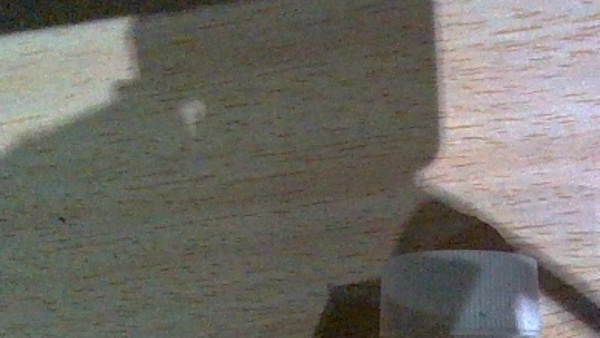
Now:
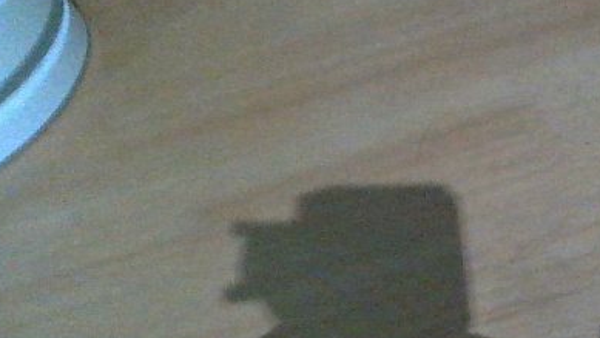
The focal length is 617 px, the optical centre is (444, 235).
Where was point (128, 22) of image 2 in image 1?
out of view
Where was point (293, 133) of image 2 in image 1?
out of view
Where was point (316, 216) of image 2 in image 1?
out of view
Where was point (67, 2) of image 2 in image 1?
out of view
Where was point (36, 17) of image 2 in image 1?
out of view
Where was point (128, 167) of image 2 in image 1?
out of view
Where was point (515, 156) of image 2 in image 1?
out of view
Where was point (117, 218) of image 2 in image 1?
out of view
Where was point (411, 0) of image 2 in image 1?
out of view
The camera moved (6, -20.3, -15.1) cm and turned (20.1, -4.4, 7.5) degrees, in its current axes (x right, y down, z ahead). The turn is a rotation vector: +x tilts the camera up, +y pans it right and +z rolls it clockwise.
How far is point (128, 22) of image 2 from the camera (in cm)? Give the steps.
Match in image 1: out of view, so can't triangulate
Depth by eye ≈ 25.9 cm
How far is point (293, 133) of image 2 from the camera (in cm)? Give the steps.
Match in image 1: out of view, so can't triangulate
Depth by eye ≈ 20.5 cm
